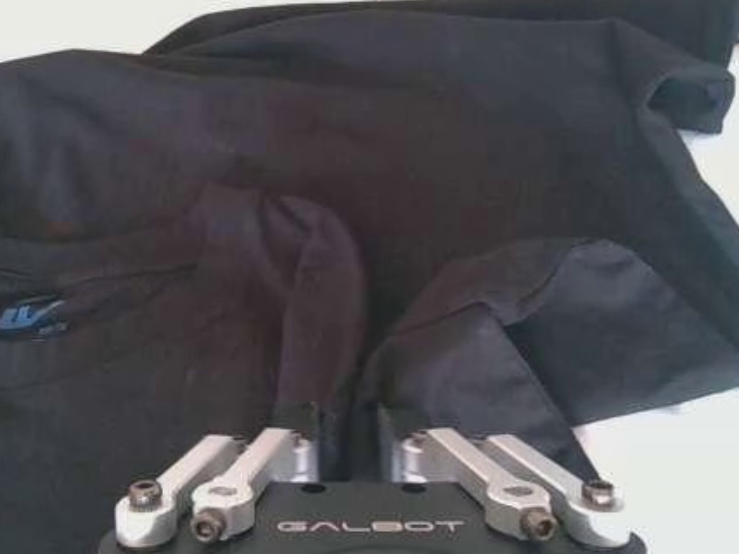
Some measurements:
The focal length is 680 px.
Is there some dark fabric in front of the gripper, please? Yes, dark fabric is spread out in front of the gripper.
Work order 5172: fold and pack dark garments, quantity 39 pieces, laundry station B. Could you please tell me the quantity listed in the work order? 39 pieces
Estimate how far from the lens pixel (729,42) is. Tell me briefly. Depth: 295 mm.
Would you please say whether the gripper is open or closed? The gripper is open, with a gap between its fingers.
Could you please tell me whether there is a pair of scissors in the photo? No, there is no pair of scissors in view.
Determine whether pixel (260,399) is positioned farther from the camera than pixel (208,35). no
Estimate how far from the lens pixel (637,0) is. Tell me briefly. Depth: 320 mm.
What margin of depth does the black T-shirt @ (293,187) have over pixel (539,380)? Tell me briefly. Around 72 mm, I think.
